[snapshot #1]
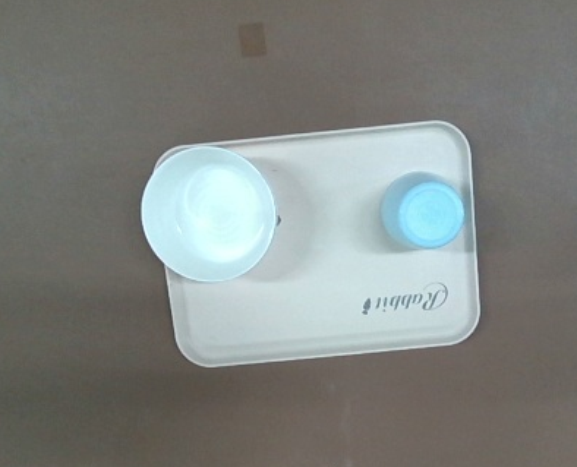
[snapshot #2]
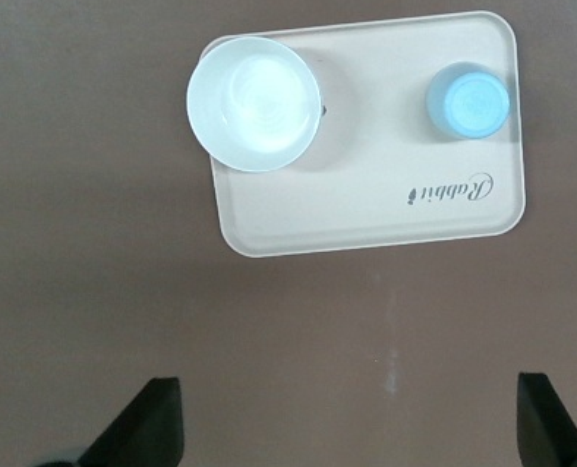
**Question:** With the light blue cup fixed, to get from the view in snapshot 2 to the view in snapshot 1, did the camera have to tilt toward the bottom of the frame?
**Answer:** No

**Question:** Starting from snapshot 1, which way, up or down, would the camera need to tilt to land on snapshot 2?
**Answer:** Down

